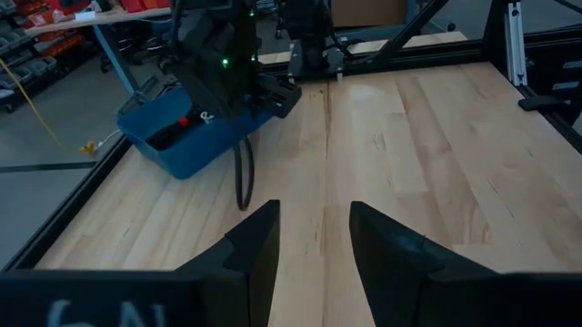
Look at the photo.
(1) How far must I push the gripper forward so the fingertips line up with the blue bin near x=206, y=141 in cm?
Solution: 36.7 cm.
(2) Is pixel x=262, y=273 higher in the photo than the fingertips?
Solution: No.
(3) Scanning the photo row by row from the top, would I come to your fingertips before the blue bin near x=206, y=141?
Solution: No.
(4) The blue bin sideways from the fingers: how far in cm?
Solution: Left by 15.2 cm.
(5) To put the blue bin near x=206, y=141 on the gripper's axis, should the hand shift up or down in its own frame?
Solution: Down.
